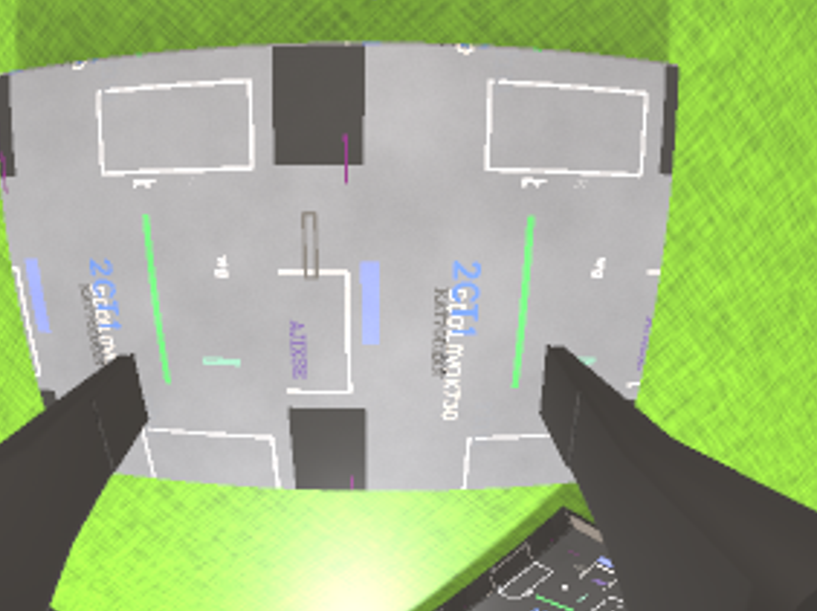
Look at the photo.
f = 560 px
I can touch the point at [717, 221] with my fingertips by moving 14.8 centimetres right, 1.7 centimetres up and 9.0 centimetres forward.
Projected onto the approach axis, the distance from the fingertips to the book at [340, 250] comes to 7.0 centimetres.
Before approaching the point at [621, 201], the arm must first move 9.1 centimetres right and 2.8 centimetres up.
